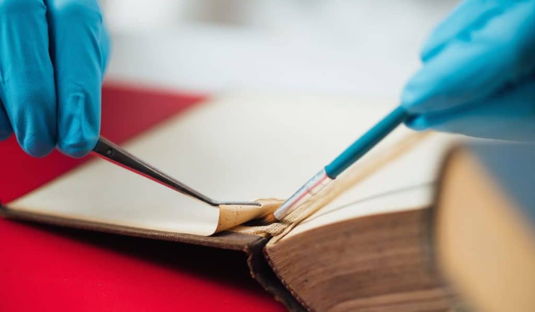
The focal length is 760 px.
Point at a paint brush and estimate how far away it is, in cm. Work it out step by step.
Pixel: (338, 164)
Edge pixels: (260, 223), (405, 110)
Size in the image = sqrt((405 - 260)^2 + (223 - 110)^2) = 184 px
Actual size ≈ 7.2 cm
Depth = focal length * actual size / size in the image = 760 * 7.2 / 184 = 29.7 cm
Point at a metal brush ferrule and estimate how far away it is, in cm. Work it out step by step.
Pixel: (303, 194)
Edge pixels: (275, 218), (327, 175)
Size in the image = sqrt((327 - 275)^2 + (218 - 175)^2) = 67 px
Actual size ≈ 2.6 cm
Depth = focal length * actual size / size in the image = 760 * 2.6 / 67 = 29.5 cm
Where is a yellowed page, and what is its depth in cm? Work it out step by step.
Pixel: (210, 161)
Edge pixels: (9, 207), (389, 108)
Size in the image = sqrt((389 - 9)^2 + (207 - 108)^2) = 393 px
Actual size ≈ 19.0 cm
Depth = focal length * actual size / size in the image = 760 * 19.0 / 393 = 36.7 cm
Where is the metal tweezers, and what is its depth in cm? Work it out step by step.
Pixel: (153, 172)
Edge pixels: (95, 146), (259, 205)
Size in the image = sqrt((259 - 95)^2 + (205 - 146)^2) = 174 px
Actual size ≈ 6.8 cm
Depth = focal length * actual size / size in the image = 760 * 6.8 / 174 = 29.7 cm
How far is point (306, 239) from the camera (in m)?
0.276
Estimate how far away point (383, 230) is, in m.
0.282
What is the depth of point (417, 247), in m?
0.281
